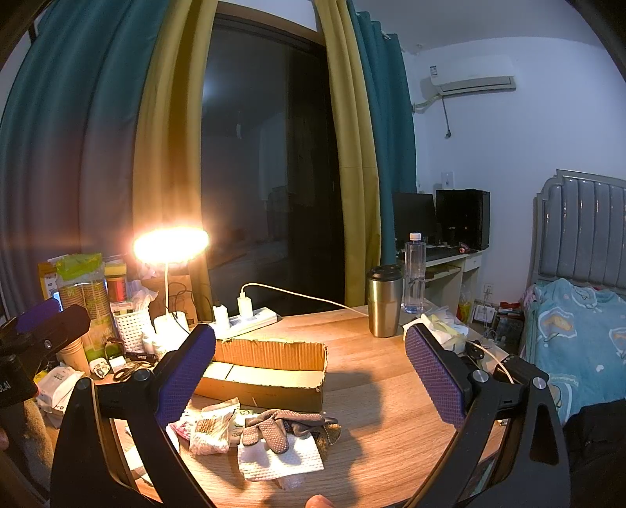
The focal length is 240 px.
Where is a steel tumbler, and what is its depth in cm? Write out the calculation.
Position in the image: (383, 279)
Opposite edges: (367, 301), (401, 301)
Size in the image = 401 - 367 = 34 px
Actual size ≈ 7.9 cm
Depth = focal length · actual size / size in the image = 240 · 7.9 / 34 = 55.8 cm
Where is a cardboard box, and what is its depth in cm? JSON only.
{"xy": [270, 374], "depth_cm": 43.3}
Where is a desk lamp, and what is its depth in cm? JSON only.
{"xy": [179, 244], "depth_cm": 42.8}
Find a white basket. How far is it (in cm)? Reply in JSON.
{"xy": [131, 325], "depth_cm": 44.7}
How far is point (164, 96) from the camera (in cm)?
54.2
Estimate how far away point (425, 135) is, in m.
1.893
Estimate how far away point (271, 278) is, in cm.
110.8
